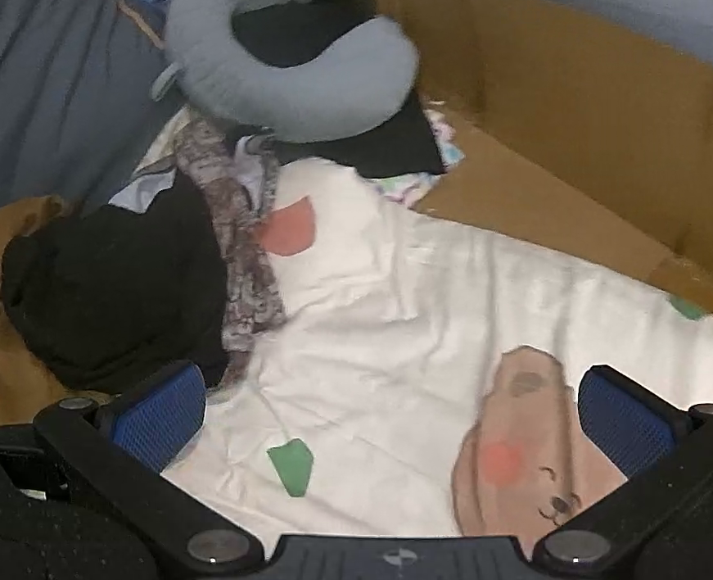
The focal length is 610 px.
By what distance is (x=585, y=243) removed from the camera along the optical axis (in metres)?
0.598

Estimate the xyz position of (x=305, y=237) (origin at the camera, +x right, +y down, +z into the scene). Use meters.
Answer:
(-0.051, -0.052, 0.616)

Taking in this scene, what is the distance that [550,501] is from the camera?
1.453 feet

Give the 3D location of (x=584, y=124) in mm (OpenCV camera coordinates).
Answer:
(228, -163, 568)

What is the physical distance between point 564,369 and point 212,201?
0.365 meters

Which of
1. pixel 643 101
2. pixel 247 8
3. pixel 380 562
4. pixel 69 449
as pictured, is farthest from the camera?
pixel 247 8

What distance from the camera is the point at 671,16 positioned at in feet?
1.425

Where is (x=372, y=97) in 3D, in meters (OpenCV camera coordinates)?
(0.016, -0.204, 0.629)

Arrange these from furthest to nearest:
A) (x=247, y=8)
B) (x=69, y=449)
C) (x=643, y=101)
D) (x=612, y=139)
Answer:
(x=247, y=8) → (x=612, y=139) → (x=643, y=101) → (x=69, y=449)

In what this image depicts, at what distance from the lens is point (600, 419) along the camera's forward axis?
0.398 feet

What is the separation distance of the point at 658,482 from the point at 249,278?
533 millimetres

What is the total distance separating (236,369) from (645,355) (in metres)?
0.373

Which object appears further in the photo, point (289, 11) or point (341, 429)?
point (289, 11)

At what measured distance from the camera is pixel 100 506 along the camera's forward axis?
0.072 meters

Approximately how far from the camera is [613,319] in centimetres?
51.6

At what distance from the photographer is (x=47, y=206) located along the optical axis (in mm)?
620

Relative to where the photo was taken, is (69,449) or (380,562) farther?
(69,449)

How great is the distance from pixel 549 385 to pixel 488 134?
352 mm

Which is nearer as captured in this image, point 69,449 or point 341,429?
point 69,449

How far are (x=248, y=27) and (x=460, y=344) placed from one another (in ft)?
1.403

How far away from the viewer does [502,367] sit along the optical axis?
519 mm

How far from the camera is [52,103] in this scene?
2.014 ft

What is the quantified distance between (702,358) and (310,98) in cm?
46.1
